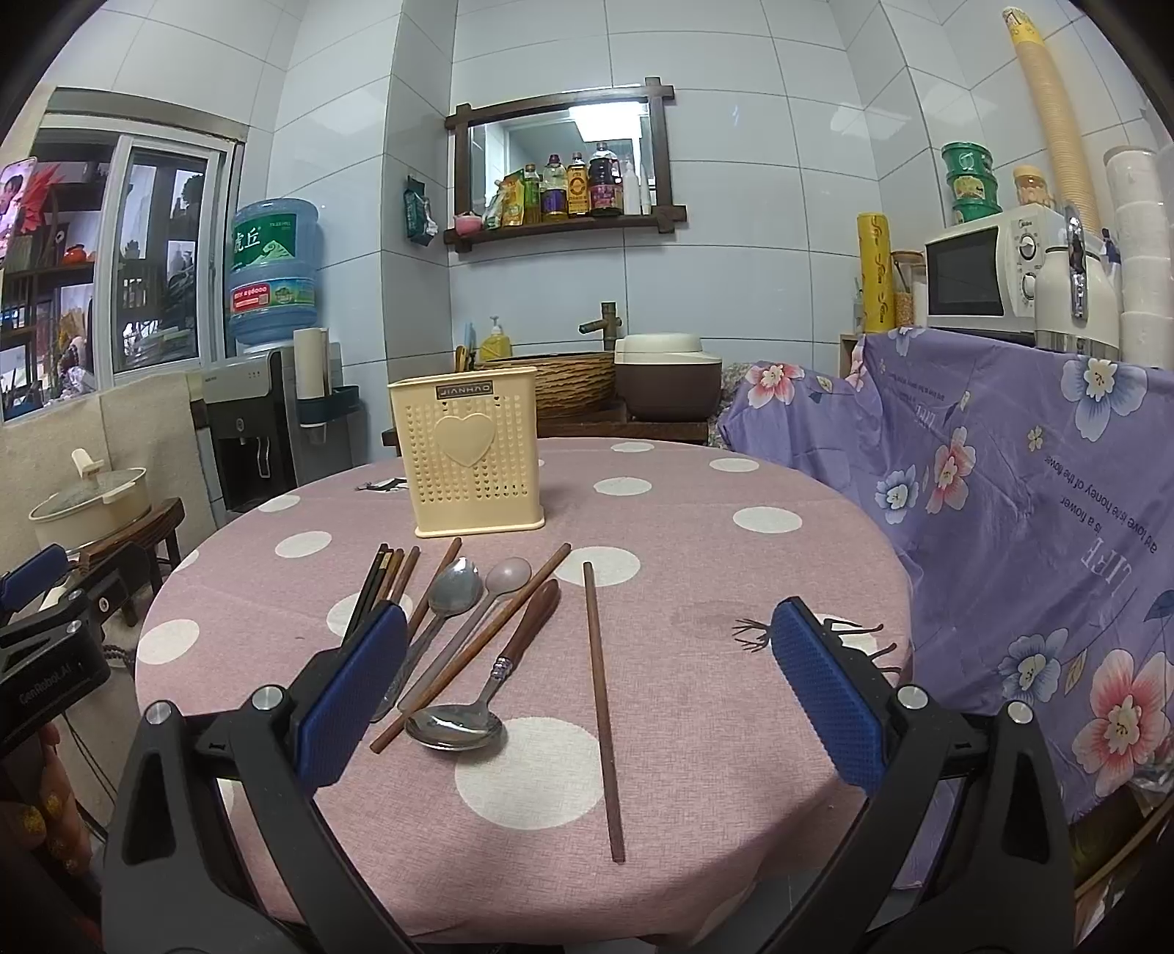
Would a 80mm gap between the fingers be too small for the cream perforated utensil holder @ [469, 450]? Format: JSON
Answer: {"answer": true}
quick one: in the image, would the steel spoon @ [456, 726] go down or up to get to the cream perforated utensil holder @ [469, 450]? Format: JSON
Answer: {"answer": "up"}
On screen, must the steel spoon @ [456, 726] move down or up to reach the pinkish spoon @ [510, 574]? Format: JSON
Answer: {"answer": "up"}
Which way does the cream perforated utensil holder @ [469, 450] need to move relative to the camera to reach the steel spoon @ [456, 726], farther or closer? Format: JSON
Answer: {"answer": "closer"}
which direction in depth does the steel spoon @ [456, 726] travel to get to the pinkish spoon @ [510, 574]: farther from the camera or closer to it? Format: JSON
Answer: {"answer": "farther"}
